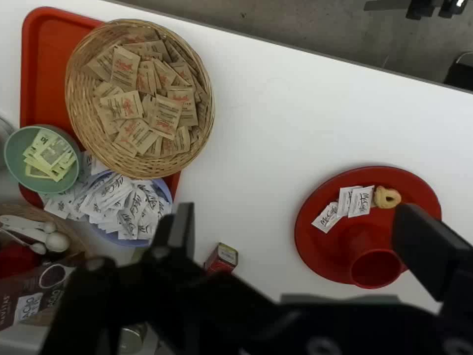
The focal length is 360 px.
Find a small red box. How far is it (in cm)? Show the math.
Location: (221, 257)
Edge pixels: (211, 253), (234, 269)
Size in the image = sqrt((234 - 211)^2 + (269 - 253)^2) = 28 px
Physical size ≈ 5.6 cm
Distance from the camera = focal length * physical size / size in the image = 360 * 5.6 / 28 = 72.0 cm
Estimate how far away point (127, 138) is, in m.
0.595
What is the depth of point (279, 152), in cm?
63.7
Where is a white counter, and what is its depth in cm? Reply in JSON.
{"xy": [262, 124], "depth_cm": 61.8}
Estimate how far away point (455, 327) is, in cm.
7.8
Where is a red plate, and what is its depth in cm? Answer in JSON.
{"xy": [321, 251], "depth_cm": 71.8}
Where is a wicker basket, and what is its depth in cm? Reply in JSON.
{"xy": [201, 141], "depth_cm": 57.9}
